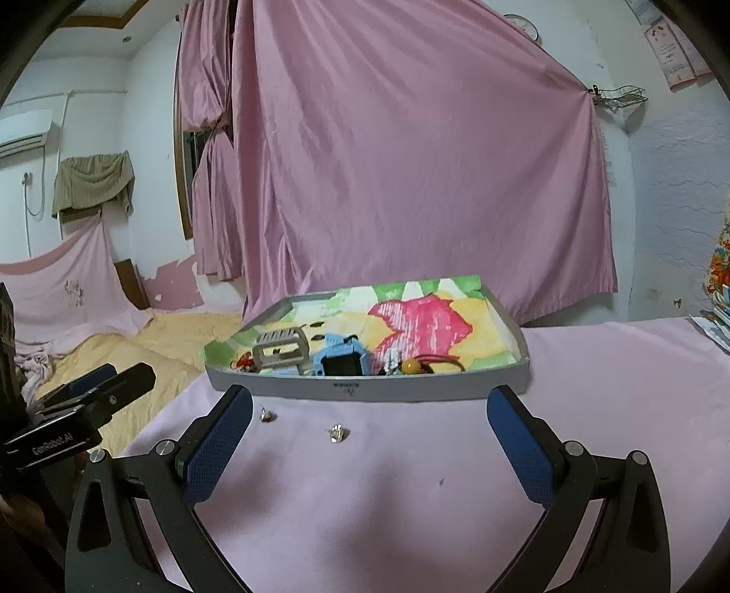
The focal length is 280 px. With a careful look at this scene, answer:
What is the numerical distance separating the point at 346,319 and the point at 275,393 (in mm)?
191

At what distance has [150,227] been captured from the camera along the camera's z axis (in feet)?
5.443

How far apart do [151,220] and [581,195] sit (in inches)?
104.78

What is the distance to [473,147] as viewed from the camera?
866 millimetres

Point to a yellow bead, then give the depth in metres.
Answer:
(411,366), 0.255 metres

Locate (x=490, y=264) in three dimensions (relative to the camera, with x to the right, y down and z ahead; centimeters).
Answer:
(46.0, -16.2, 97.1)

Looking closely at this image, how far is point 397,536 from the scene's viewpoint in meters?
0.123

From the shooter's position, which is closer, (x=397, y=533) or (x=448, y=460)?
(x=397, y=533)

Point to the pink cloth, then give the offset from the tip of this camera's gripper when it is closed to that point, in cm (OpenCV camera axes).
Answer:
(410, 501), offset (2.7, 8.8, 1.7)

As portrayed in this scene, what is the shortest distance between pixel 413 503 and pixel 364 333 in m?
0.261

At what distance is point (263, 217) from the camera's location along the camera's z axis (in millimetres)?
1065

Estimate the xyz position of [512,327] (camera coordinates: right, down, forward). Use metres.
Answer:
(0.162, 0.022, 0.282)

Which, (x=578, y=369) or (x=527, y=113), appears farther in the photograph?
(x=527, y=113)

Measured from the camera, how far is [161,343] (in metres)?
1.305

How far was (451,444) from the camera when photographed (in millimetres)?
188

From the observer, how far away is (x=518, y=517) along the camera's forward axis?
115 millimetres

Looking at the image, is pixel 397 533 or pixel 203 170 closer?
pixel 397 533

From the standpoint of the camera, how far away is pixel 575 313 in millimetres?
1040

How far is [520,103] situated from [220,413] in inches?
48.40
